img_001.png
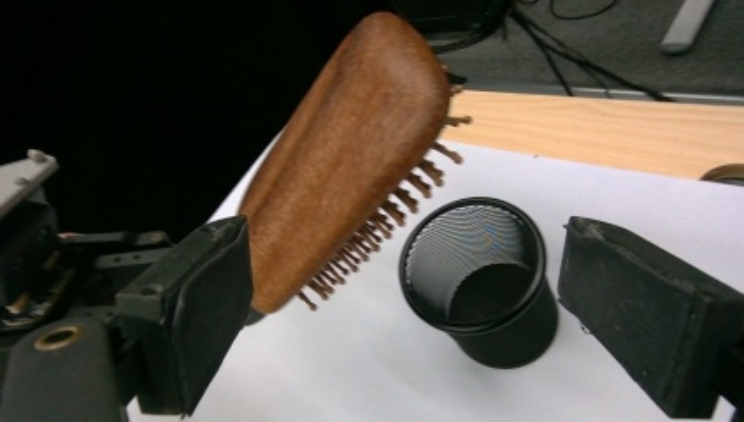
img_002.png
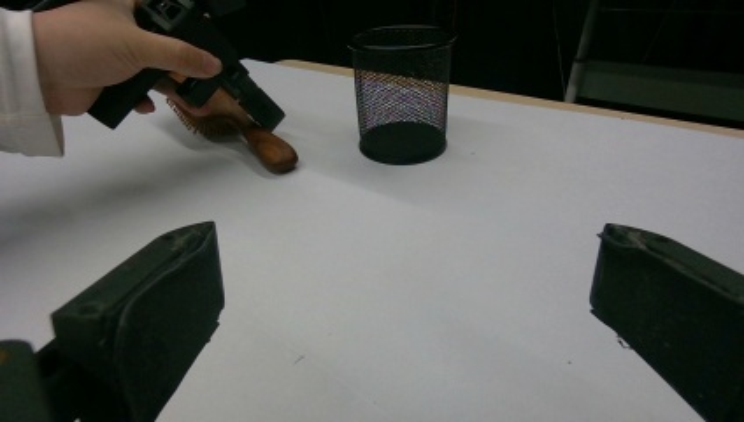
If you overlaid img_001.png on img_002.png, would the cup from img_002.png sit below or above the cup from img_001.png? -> Above.
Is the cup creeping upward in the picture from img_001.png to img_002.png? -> Yes.
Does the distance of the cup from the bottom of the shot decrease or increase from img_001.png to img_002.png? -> Increase.
